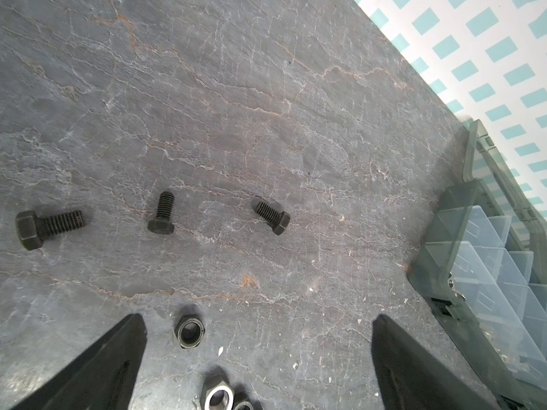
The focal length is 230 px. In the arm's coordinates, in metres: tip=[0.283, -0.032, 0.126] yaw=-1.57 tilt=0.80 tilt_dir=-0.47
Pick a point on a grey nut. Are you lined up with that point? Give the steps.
Grey nut: at (218, 392)
Where the gripper would land if lowered vertically: (194, 290)
Error right in the picture ≈ 0.024 m
Error up in the picture ≈ -0.076 m
Picture right, in the arm's axes = (cos(yaw), sin(yaw)) = (cos(-1.57), sin(-1.57)) = (0.001, -1.000)
Picture up, in the arm's axes = (-sin(yaw), cos(yaw)) = (1.000, 0.001)
Move = error right × picture right + error up × picture up = 0.024 × (0.001, -1.000) + (-0.076) × (1.000, 0.001) = (-0.076, -0.024) m
New position = tip + move = (0.283, -0.032) + (-0.076, -0.024) = (0.207, -0.056) m
Distance to move = √((-0.076)² + (-0.024)²) = 0.080 m
Lined up (within 0.02 m)? 0.080 ≥ 0.02, so no
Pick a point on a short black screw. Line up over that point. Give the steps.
Short black screw: at (277, 219)
Where the gripper would land if lowered vertically: (194, 290)
Error right in the picture ≈ 0.076 m
Error up in the picture ≈ 0.060 m
Picture right, in the arm's axes = (cos(yaw), sin(yaw)) = (cos(-1.57), sin(-1.57)) = (0.001, -1.000)
Picture up, in the arm's axes = (-sin(yaw), cos(yaw)) = (1.000, 0.001)
Move = error right × picture right + error up × picture up = 0.076 × (0.001, -1.000) + 0.060 × (1.000, 0.001) = (0.060, -0.076) m
New position = tip + move = (0.283, -0.032) + (0.060, -0.076) = (0.343, -0.108) m
Distance to move = √(0.060² + (-0.076)²) = 0.097 m
Lined up before moving (within 0.02 m)? 0.097 ≥ 0.02, so no
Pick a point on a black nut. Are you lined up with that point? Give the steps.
Black nut: at (190, 329)
Where the gripper would land if lowered vertically: (194, 290)
Error right in the picture ≈ -0.001 m
Error up in the picture ≈ -0.028 m
Picture right, in the arm's axes = (cos(yaw), sin(yaw)) = (cos(-1.57), sin(-1.57)) = (0.001, -1.000)
Picture up, in the arm's axes = (-sin(yaw), cos(yaw)) = (1.000, 0.001)
Move = error right × picture right + error up × picture up = -0.001 × (0.001, -1.000) + (-0.028) × (1.000, 0.001) = (-0.028, 0.001) m
New position = tip + move = (0.283, -0.032) + (-0.028, 0.001) = (0.255, -0.031) m
Distance to move = √((-0.028)² + 0.001²) = 0.028 m
Lined up (within 0.02 m)? 0.028 ≥ 0.02, so no
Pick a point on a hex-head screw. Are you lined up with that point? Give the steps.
Hex-head screw: at (159, 225)
Where the gripper would land if lowered vertically: (194, 290)
Error right in the picture ≈ -0.033 m
Error up in the picture ≈ 0.049 m
Picture right, in the arm's axes = (cos(yaw), sin(yaw)) = (cos(-1.57), sin(-1.57)) = (0.001, -1.000)
Picture up, in the arm's axes = (-sin(yaw), cos(yaw)) = (1.000, 0.001)
Move = error right × picture right + error up × picture up = -0.033 × (0.001, -1.000) + 0.049 × (1.000, 0.001) = (0.049, 0.033) m
New position = tip + move = (0.283, -0.032) + (0.049, 0.033) = (0.332, 0.001) m
Distance to move = √(0.049² + 0.033²) = 0.059 m
Lined up (within 0.02 m)? 0.059 ≥ 0.02, so no
